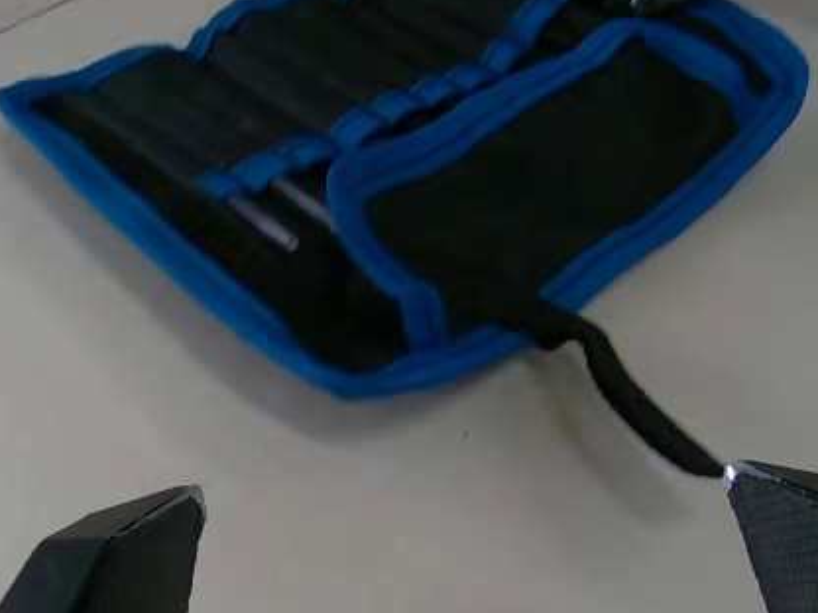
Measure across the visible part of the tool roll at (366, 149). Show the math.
Physical span ≈ 20.2 cm
Edge pixels: (45, 78), (690, 221)
Span in the image = sqrt((690 - 45)^2 + (221 - 78)^2) = 661 px
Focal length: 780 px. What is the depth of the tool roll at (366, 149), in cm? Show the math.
Distance from the camera = focal length * physical span / span in the image = 780 * 20.2 / 661 = 23.8 cm
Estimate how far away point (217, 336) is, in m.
0.187
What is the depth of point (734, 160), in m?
0.237
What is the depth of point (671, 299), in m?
0.202
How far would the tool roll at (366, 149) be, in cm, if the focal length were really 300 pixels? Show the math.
Distance from the camera = focal length * physical span / span in the image = 300 * 20.2 / 661 = 9.2 cm
